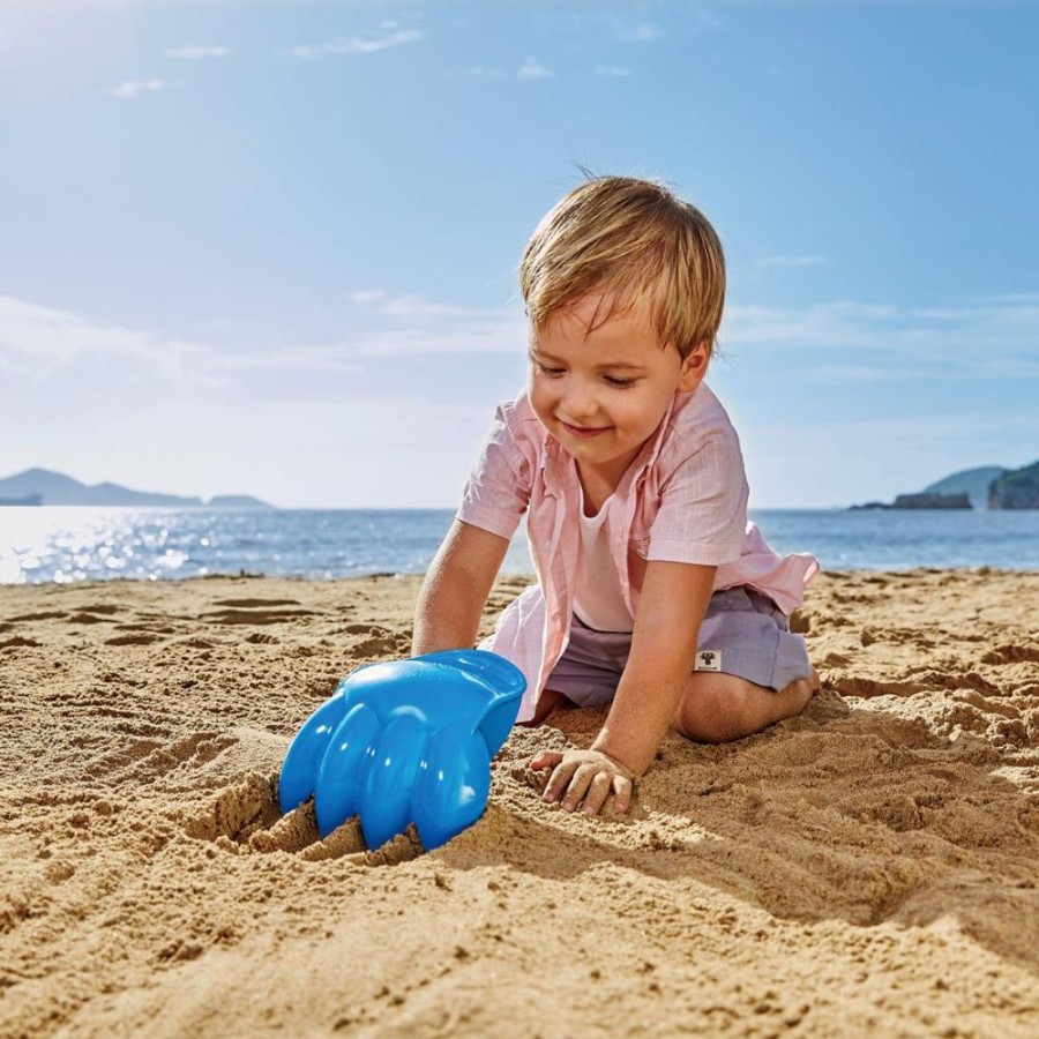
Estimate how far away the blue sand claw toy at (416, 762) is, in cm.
59.7
